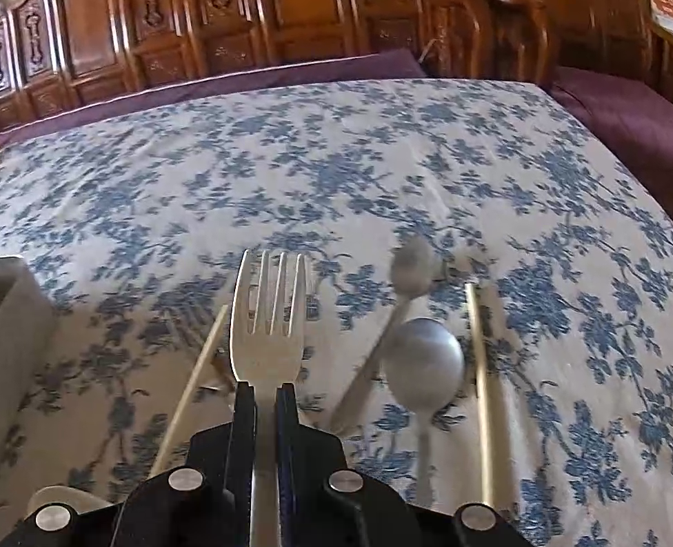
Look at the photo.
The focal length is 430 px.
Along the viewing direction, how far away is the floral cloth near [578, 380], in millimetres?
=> 208 millimetres.
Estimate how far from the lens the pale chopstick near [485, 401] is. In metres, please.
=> 0.202 metres.
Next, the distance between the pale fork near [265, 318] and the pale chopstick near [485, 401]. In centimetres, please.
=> 12.5 centimetres.
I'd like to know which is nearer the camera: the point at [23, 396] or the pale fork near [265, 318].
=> The pale fork near [265, 318].
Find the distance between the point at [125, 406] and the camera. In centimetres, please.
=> 21.1 centimetres.
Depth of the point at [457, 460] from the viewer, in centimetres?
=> 18.3 centimetres.
